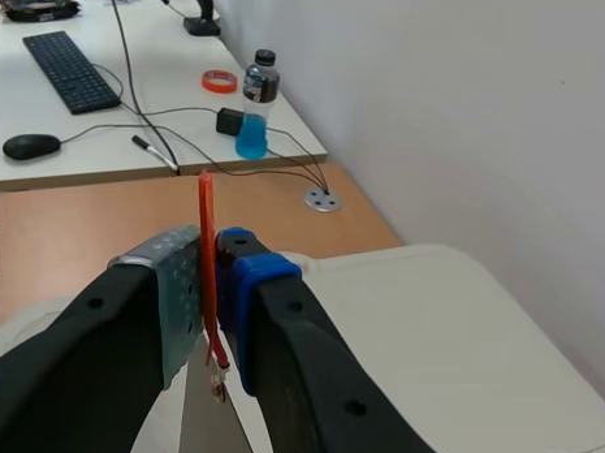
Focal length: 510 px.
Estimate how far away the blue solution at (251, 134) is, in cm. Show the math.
True size ≈ 9.2 cm
Endpoints: (251, 115), (251, 159)
Apparent size = 159 − 115 = 44 px
Distance = focal length × true size / apparent size = 510 × 9.2 / 44 = 106.6 cm
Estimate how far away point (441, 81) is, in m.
0.818
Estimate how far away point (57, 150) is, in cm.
100.1
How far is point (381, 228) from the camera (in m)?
0.981
